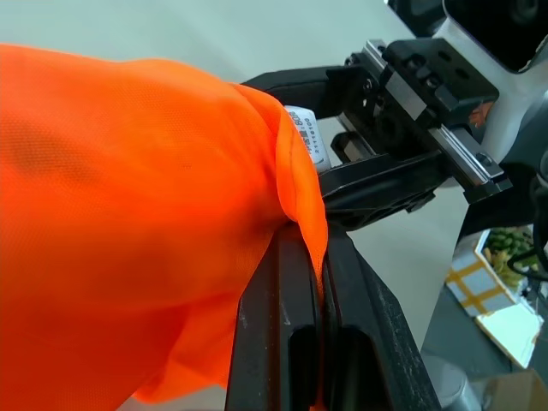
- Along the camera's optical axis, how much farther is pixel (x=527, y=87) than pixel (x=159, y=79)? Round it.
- ~4 cm
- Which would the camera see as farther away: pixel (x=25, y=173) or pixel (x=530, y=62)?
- pixel (x=530, y=62)
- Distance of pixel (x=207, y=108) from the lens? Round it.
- ~8 cm
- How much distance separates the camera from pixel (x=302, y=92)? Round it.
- ~12 cm
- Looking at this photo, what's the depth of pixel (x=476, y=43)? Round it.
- ~12 cm
